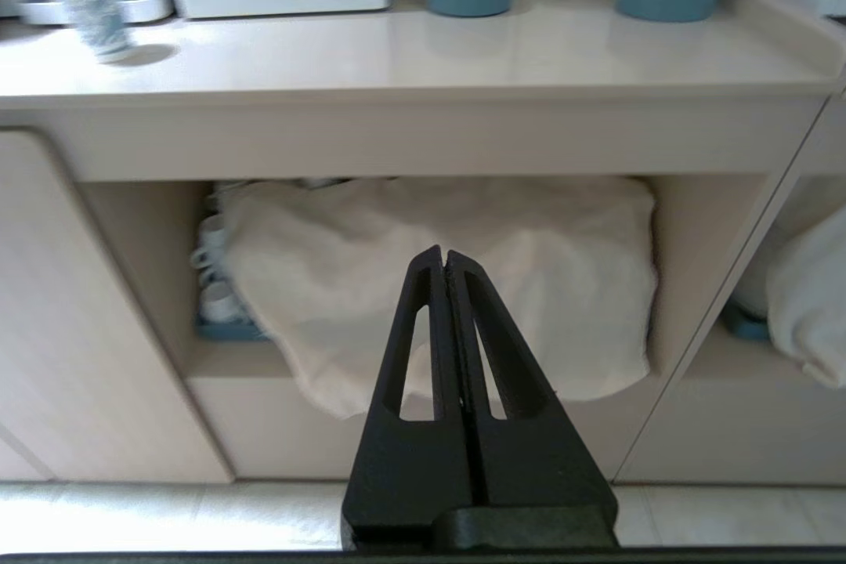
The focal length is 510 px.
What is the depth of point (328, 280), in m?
0.821
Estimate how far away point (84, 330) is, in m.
0.751
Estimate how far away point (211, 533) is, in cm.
105.8
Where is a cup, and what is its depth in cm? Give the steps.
Position in the image: (223, 310)
Opposite edges: (215, 282), (225, 322)
Size in the image = sqrt((225 - 215)^2 + (322 - 282)^2) = 41 px
True size ≈ 7.2 cm
Distance from the camera = focal length * true size / size in the image = 510 * 7.2 / 41 = 89.6 cm
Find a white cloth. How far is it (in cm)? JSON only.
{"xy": [833, 288], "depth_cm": 78.5}
